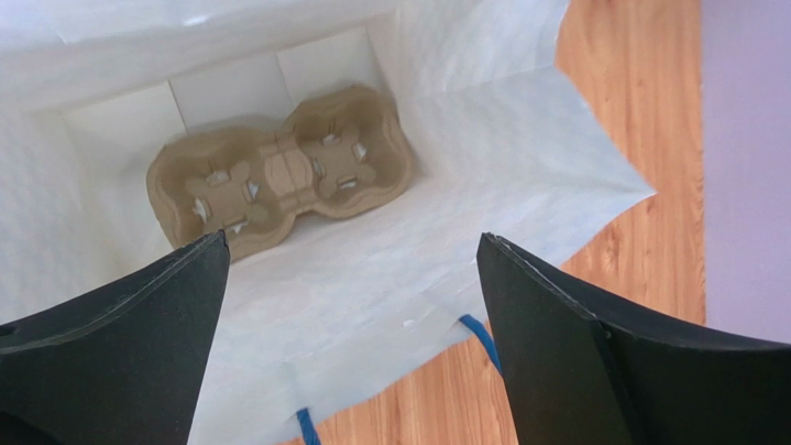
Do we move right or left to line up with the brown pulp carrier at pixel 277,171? left
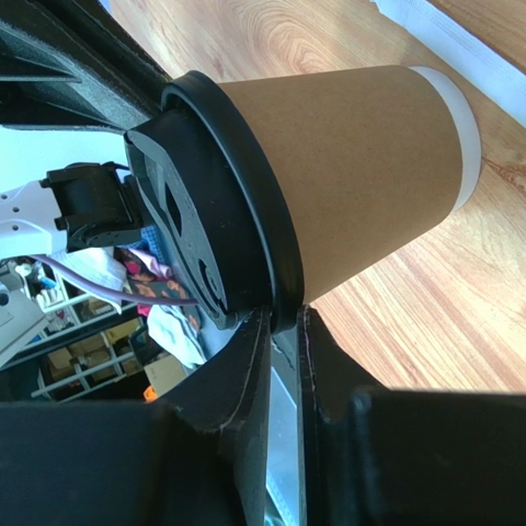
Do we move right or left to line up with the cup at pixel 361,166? right
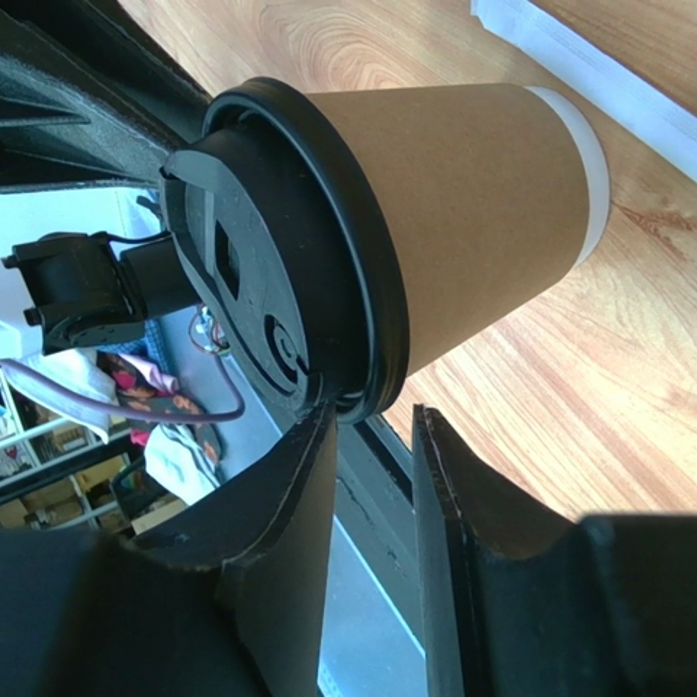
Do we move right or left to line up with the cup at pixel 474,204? right
